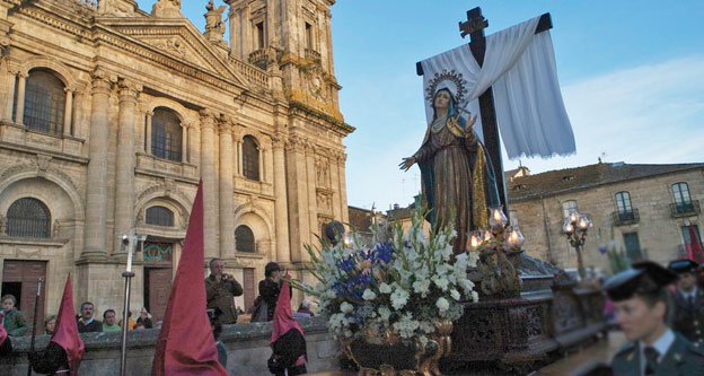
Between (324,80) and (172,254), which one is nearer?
(172,254)

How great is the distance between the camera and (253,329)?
6.46 m

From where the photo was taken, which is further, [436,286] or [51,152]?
[51,152]

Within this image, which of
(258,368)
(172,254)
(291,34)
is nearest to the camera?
(258,368)

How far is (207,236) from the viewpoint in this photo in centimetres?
1816

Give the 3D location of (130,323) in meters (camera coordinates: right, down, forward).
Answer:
(-6.29, 3.84, 13.30)

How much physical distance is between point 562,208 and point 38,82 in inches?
1064

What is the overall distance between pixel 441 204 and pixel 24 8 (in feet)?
49.3

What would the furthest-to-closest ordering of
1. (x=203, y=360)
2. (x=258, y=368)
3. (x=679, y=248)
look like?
1. (x=258, y=368)
2. (x=203, y=360)
3. (x=679, y=248)

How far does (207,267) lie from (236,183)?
448 centimetres

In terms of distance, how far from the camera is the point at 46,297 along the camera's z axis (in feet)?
47.2

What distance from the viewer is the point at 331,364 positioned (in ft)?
24.5

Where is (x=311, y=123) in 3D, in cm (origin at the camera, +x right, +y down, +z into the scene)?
(-210, -336, 2453)

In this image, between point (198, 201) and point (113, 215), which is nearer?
point (198, 201)

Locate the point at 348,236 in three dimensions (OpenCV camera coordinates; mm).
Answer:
(-34, 423, 4086)

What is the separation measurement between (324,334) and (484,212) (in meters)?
3.27

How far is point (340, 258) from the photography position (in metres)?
3.81

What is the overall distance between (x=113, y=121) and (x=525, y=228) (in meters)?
24.1

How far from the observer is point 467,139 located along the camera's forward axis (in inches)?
258

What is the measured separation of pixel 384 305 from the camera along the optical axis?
11.3ft

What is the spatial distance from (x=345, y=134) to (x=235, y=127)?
763 centimetres

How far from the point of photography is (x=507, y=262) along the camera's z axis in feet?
14.9

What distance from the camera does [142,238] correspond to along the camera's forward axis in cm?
866
